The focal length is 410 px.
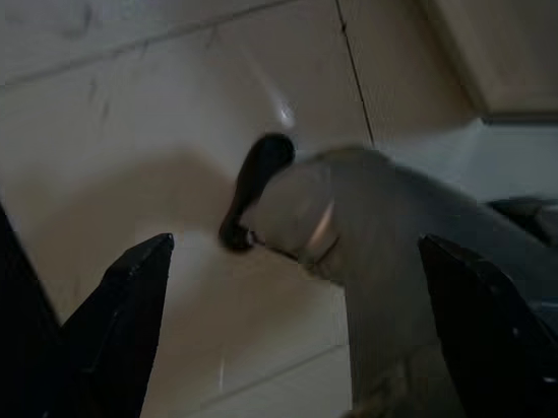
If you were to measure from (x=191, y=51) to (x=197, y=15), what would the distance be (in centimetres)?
4.9

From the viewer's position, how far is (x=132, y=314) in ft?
0.266

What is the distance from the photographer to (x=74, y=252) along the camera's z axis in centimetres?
56.2

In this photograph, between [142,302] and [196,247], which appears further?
[196,247]

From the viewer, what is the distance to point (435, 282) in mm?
106

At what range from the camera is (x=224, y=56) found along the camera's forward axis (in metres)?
0.569

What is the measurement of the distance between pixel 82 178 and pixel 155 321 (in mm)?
523

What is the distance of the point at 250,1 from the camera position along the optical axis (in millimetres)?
562

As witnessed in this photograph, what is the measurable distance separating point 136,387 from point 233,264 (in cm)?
54.3

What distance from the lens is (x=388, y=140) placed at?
0.641 m

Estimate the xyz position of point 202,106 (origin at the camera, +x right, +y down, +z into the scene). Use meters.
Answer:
(-0.109, -0.148, 0.577)

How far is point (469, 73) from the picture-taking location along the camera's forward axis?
569 mm

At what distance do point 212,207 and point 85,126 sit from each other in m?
0.208

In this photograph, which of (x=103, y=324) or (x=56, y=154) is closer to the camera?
(x=103, y=324)

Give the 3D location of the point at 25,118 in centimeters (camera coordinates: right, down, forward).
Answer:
(-33.6, -12.1, 52.4)

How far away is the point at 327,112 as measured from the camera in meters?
0.614

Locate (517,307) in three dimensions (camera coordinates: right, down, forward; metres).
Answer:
(0.045, 0.019, 0.079)

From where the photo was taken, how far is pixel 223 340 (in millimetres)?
645

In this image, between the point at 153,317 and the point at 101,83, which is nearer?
the point at 153,317

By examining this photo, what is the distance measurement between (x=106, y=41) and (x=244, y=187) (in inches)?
10.74
